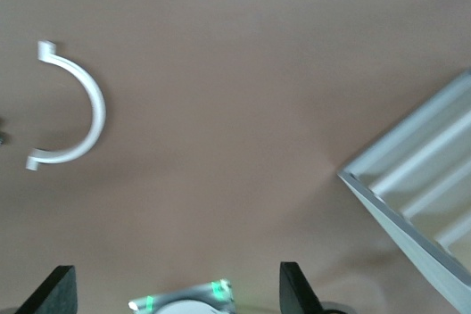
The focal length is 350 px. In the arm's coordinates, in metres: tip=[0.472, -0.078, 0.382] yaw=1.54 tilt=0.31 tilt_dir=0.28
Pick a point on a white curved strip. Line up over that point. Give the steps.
White curved strip: at (47, 48)
Going straight down, the gripper lands at: (168, 88)
Error right in the picture: about -0.164 m
Error up in the picture: about 0.065 m
Picture right, in the arm's axes = (cos(yaw), sin(yaw)) = (cos(1.54), sin(1.54)) = (0.031, 1.000)
Picture up, in the arm's axes = (-sin(yaw), cos(yaw)) = (-1.000, 0.031)
Move = error right * picture right + error up * picture up = -0.164 * (0.031, 1.000) + 0.065 * (-1.000, 0.031) = (-0.070, -0.162) m
Goal = tip + move = (0.472, -0.078) + (-0.070, -0.162) = (0.402, -0.240) m
Length of the move = sqrt((-0.070)^2 + (-0.162)^2) = 0.176 m
Lined up before the move (within 0.02 m)? 0.176 >= 0.02, so no
